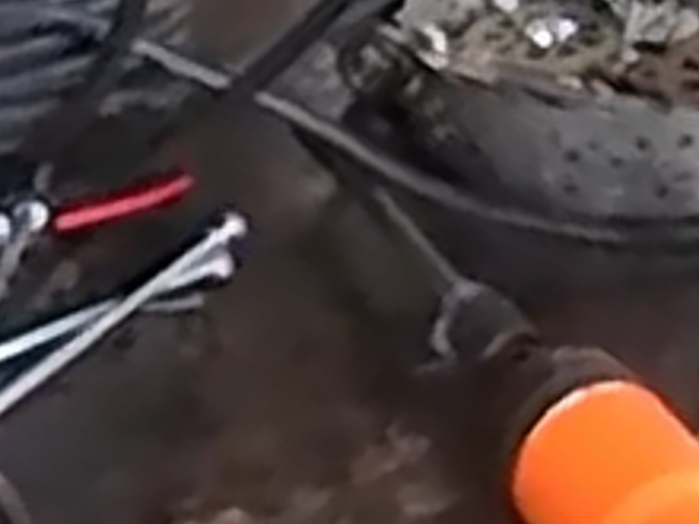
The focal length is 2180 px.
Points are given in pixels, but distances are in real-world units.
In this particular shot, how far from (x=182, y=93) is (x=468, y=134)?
0.086 m

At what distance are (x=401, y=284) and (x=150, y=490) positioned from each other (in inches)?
4.64

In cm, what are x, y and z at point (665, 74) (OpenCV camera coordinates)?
(9.9, -5.9, 67.7)

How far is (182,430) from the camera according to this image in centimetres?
56.0

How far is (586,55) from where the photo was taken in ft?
2.255

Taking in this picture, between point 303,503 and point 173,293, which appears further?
point 173,293

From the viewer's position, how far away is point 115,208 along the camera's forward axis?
65.2 centimetres

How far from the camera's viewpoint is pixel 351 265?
632 mm

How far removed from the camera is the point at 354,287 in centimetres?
62.7

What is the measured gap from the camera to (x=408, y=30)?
701mm

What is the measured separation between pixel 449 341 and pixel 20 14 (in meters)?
0.148

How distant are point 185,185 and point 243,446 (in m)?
0.131

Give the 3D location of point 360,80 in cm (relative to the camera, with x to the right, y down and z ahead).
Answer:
(0.4, -5.8, 70.6)

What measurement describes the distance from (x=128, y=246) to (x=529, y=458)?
0.194 m

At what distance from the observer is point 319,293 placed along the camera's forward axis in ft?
2.046

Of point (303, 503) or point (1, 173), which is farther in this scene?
point (1, 173)

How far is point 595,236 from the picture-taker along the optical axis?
62.9cm

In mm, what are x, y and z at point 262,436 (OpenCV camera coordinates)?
(-21, 43, 550)

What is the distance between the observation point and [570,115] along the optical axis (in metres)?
0.634
